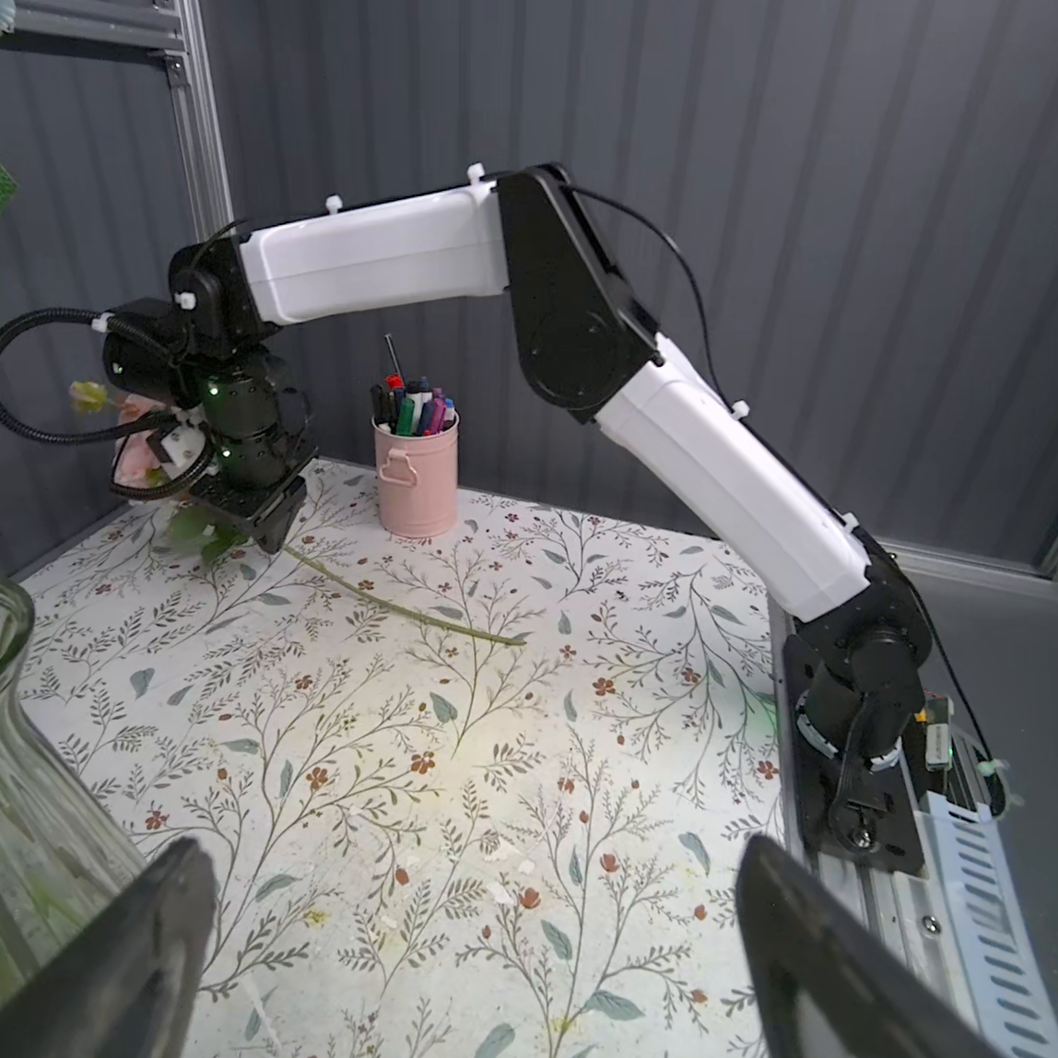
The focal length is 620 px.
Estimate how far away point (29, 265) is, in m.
0.60
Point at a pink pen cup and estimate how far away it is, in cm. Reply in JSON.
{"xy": [416, 460], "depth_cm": 64.3}
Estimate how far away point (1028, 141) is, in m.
0.52
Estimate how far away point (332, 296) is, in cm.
39.9
